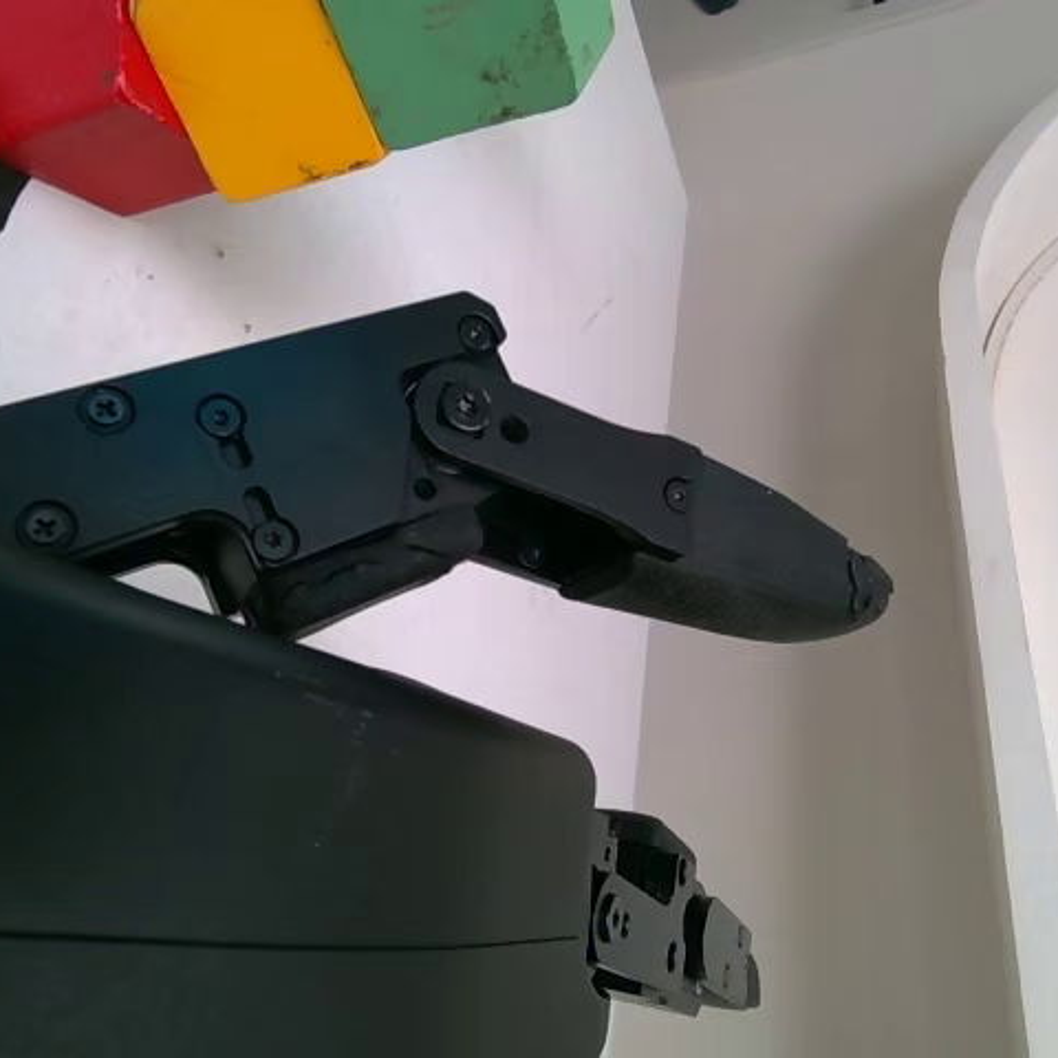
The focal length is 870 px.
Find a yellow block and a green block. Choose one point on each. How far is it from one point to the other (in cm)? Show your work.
Yellow block: at (256, 78), depth ≈ 19.3 cm
Green block: at (444, 67), depth ≈ 18.4 cm
Gap in the image plane ≈ 4.3 cm
Depth gap = 19.3 − 18.4 = 0.9 cm
Straight-line distance = √(gap in the image plane² + depth gap²) = √(4.3² + 0.9²) = 4.4 cm
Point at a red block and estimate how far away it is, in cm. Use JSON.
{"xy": [71, 100], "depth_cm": 19.6}
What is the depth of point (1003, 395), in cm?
75.6
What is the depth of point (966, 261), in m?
0.684
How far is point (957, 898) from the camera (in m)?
0.571
